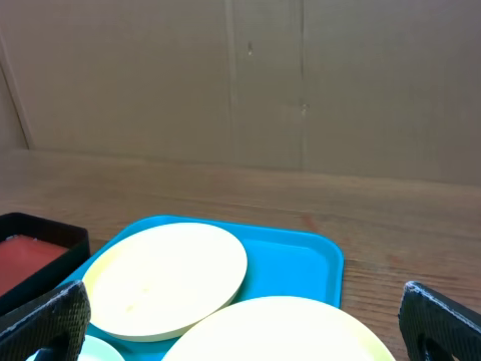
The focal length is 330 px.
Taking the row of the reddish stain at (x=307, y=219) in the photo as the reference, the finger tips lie below it.
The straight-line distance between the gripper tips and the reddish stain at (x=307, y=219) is 397 millimeters.
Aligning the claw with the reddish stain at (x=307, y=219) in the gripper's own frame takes 93 millimeters to the right and 181 millimeters down.
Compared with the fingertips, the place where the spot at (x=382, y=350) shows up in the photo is lower.
